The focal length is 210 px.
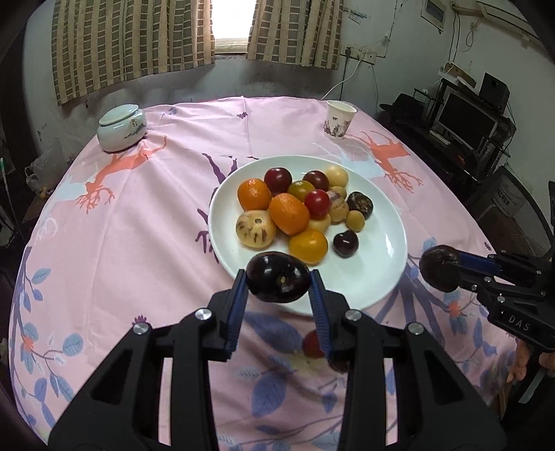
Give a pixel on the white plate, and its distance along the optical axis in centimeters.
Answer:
(377, 273), 23.3 centimeters

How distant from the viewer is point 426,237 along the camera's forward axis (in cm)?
28.3

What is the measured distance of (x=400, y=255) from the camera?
0.23 m

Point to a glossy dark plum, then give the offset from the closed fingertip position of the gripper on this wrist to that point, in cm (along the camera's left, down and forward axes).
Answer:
(278, 277), offset (-0.1, -0.6, -2.6)

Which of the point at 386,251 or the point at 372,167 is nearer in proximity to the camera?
the point at 386,251

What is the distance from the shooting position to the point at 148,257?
0.22 metres

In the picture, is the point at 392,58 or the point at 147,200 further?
the point at 392,58

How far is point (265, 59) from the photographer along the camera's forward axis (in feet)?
2.60

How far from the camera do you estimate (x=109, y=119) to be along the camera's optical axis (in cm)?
33.2

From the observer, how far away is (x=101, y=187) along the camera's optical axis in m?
0.29

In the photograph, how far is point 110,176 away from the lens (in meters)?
0.32

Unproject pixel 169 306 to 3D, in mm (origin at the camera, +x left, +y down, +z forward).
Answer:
(114, 91, 191)

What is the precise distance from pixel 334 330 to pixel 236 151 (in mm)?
380

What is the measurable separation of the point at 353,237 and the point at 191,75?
1.08 meters

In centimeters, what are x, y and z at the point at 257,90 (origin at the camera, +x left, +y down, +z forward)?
(10.7, -69.2, 99.0)

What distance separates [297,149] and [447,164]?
2.924 feet

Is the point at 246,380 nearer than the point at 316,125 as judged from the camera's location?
Yes

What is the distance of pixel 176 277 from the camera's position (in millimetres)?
214

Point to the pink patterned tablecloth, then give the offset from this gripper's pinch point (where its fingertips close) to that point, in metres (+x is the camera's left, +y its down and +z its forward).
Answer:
(138,215), offset (0.202, -0.041, 0.133)

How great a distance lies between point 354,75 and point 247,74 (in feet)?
2.05
